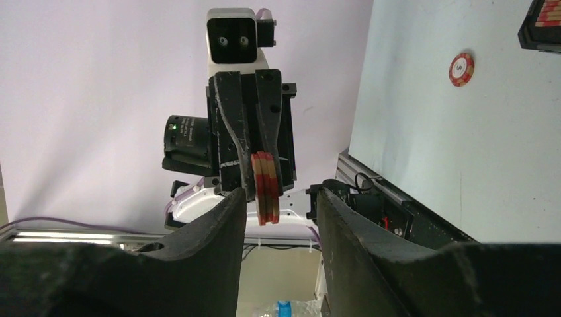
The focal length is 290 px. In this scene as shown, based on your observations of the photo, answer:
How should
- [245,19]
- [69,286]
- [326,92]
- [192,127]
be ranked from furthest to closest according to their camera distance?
[326,92], [192,127], [245,19], [69,286]

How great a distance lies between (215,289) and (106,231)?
3.136 feet

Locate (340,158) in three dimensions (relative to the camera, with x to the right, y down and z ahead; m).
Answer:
(0.170, -0.005, 0.842)

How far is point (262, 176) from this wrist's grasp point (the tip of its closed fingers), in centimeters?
1.7

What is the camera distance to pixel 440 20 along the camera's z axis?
43.9 cm

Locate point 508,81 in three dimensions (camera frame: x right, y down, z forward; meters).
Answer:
(0.254, -0.088, 0.316)

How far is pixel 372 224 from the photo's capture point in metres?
0.09

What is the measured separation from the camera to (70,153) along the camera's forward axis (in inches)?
31.03

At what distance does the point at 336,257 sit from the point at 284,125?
0.565ft

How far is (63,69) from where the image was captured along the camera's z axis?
2.386ft

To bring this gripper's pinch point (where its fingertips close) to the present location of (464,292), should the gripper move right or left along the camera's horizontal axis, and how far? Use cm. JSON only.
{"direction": "right", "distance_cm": 2.1}

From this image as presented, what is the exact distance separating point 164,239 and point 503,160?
366mm

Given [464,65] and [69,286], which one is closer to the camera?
[69,286]

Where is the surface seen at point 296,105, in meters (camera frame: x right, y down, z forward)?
(0.037, -0.155, 0.811)

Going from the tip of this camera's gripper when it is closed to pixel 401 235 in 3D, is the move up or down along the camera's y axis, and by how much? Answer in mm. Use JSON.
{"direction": "down", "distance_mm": 113}

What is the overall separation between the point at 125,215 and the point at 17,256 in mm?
943

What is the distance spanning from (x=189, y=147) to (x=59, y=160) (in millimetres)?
719

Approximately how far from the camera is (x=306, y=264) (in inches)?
37.82

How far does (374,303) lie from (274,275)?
967 millimetres

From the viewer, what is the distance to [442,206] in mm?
404

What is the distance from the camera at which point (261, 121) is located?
21.0 cm

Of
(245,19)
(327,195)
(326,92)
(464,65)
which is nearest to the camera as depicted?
(327,195)

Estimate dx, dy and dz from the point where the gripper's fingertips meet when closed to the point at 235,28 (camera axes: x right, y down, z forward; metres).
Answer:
(-0.040, -0.130, 0.093)

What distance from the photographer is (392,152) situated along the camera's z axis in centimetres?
55.6

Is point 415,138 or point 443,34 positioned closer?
point 443,34

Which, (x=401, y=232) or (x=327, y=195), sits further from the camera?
(x=401, y=232)

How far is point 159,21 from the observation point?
717 mm
